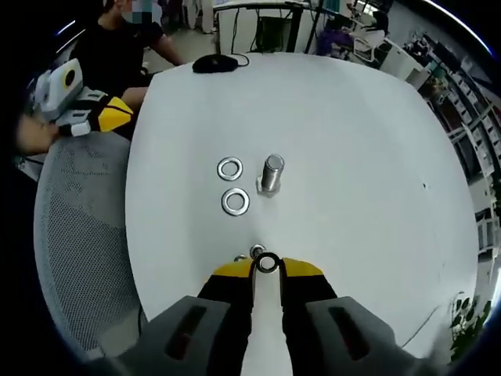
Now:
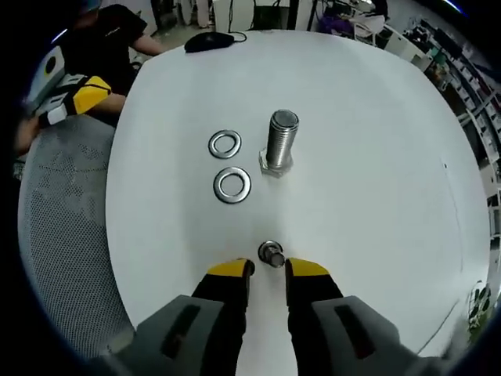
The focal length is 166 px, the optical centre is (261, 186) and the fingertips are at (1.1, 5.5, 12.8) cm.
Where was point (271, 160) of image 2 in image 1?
[264, 185]
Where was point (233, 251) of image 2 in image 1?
[232, 252]
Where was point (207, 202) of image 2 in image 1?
[214, 214]
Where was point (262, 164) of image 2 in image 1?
[258, 187]
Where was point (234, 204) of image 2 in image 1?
[236, 216]
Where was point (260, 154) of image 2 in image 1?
[257, 179]
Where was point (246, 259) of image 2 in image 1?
[251, 260]
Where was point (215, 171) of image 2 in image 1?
[222, 191]
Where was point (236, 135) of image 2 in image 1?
[238, 161]
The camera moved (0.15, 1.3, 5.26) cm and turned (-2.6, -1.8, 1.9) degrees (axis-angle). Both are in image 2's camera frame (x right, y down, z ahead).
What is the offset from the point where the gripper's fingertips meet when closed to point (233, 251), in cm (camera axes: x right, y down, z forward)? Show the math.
Same point in image 1: (232, 252)
Lens distortion: too large to triangulate
Depth by eye ≈ 13.7 cm
Right of the camera ≈ -2.5 cm
Down from the camera ≈ 5.7 cm
From the fingertips = (right, down, depth) - fingertips = (-2.5, 5.7, 13.7) - (1.1, 5.5, 12.8) = (-3.6, 0.2, 0.9) cm
Is that point where the fingertips would close? maybe
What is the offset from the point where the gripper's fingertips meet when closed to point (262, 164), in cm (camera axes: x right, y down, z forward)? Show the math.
Same point in image 1: (258, 187)
Lens distortion: too large to triangulate
Depth by eye ≈ 15.5 cm
Right of the camera = (x - centre x) · depth / focal length = (262 - 261) · 15.5 / 166 = 0.1 cm
Down from the camera = (y - centre y) · depth / focal length = (164 - 186) · 15.5 / 166 = -2.1 cm
From the fingertips = (right, down, depth) - fingertips = (0.1, -2.1, 15.5) - (1.1, 5.5, 12.8) = (-1.0, -7.6, 2.7) cm
Is that point where the fingertips would close? no
